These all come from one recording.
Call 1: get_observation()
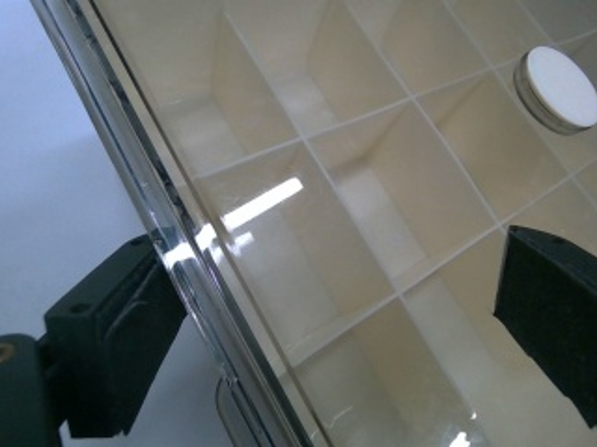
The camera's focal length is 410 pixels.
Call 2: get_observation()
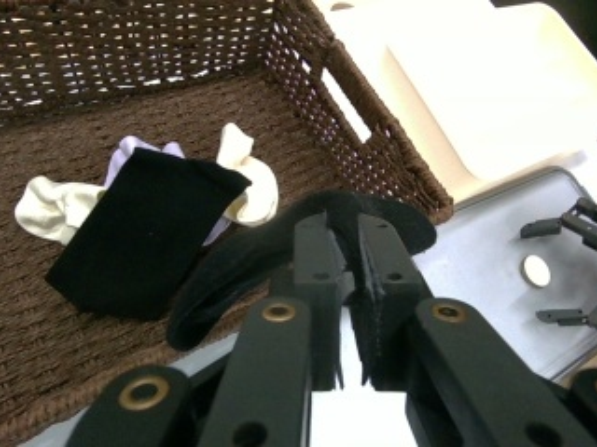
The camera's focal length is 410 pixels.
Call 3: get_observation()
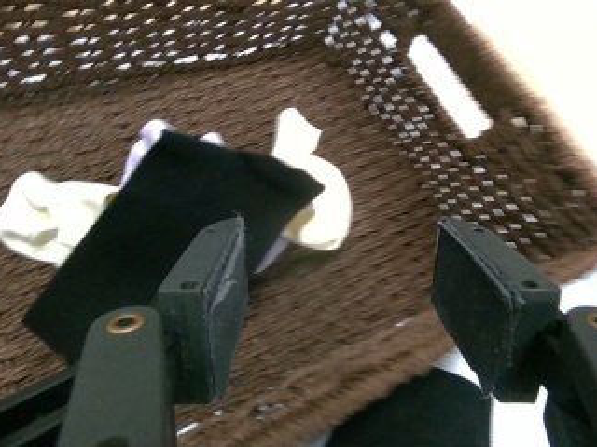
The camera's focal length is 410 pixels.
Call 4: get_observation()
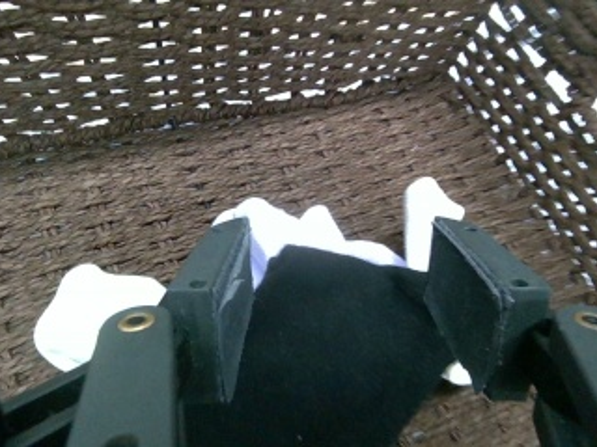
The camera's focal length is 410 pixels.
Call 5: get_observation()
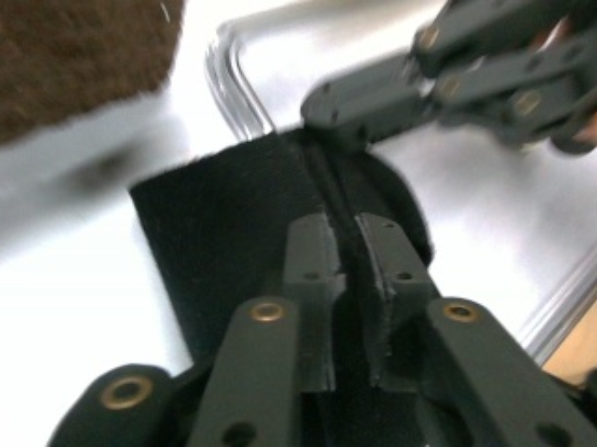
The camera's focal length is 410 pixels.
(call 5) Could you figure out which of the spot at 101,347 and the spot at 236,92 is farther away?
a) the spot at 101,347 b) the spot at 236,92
b) the spot at 236,92
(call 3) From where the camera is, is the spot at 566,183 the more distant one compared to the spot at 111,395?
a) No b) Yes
b) Yes
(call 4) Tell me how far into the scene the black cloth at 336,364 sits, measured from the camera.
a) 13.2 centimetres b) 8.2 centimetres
a) 13.2 centimetres
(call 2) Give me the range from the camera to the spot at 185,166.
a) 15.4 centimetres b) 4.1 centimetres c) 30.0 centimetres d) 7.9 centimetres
c) 30.0 centimetres
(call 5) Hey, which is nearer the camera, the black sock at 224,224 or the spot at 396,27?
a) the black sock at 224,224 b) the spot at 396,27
a) the black sock at 224,224
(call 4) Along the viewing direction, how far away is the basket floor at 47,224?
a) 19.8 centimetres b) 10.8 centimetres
a) 19.8 centimetres
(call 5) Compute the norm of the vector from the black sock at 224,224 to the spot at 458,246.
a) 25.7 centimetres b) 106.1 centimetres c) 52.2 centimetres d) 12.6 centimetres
d) 12.6 centimetres
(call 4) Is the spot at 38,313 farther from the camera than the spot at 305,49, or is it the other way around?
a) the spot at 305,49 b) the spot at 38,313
a) the spot at 305,49
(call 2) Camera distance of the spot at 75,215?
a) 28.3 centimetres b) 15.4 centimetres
a) 28.3 centimetres
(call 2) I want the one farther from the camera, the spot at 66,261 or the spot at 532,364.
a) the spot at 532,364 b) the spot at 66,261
a) the spot at 532,364
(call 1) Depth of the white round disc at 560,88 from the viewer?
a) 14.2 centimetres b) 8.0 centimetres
a) 14.2 centimetres
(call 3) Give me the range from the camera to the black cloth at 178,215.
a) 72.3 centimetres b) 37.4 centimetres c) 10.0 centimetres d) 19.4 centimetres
d) 19.4 centimetres
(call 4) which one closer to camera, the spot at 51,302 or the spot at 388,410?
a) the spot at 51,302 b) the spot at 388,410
b) the spot at 388,410
